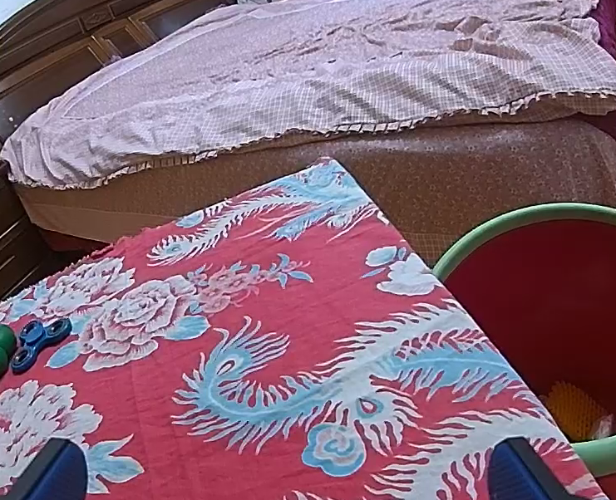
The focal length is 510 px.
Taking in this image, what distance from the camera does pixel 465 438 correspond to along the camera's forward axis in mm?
235

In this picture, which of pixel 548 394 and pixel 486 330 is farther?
pixel 548 394

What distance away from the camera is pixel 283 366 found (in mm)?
320

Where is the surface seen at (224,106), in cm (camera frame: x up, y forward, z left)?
(33.2, 113.2, 18.9)

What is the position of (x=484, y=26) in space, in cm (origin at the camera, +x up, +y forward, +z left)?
(51.1, 103.1, -39.9)

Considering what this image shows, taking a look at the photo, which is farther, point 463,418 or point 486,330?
point 486,330

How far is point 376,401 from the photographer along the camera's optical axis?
0.898ft

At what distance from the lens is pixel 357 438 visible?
0.844 ft

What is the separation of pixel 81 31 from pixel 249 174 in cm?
178.5

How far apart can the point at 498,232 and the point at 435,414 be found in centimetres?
21.2

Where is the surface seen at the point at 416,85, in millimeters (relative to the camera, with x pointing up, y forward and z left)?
(290, 852, -190)

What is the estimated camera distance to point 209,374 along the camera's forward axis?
1.098ft

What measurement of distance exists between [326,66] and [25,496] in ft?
3.810

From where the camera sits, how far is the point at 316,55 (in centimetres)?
134.8

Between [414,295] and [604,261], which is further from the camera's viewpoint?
[604,261]

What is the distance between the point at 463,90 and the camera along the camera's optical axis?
785mm

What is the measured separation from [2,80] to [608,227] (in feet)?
7.618

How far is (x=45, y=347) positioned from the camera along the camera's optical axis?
0.432m

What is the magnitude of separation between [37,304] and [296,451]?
0.388 meters

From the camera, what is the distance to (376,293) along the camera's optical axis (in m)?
0.352

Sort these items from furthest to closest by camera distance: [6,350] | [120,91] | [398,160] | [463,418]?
[120,91], [398,160], [6,350], [463,418]

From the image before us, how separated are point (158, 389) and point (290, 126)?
2.408 feet

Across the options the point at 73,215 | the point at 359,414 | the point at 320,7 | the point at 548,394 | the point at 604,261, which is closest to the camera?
the point at 359,414
